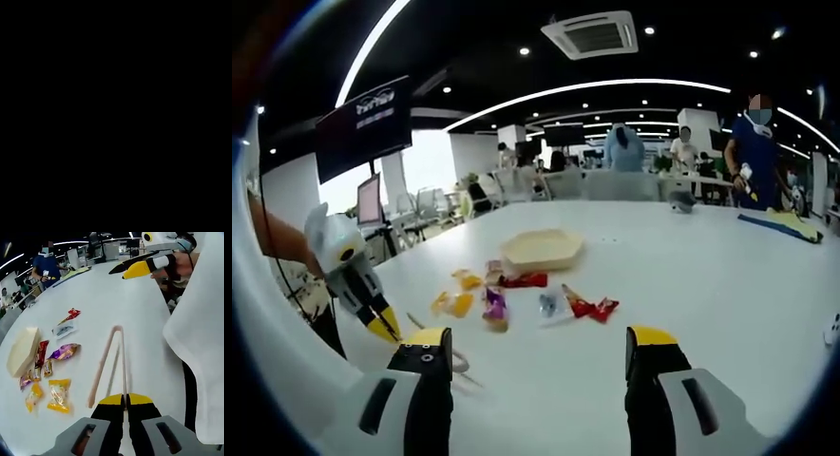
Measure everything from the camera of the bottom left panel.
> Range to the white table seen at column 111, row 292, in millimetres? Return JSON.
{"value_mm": 373}
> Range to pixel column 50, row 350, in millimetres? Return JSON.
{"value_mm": 240}
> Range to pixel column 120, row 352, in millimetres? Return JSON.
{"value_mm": 199}
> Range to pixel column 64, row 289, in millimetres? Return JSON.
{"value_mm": 578}
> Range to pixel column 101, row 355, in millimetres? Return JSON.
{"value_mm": 203}
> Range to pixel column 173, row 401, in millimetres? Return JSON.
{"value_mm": 122}
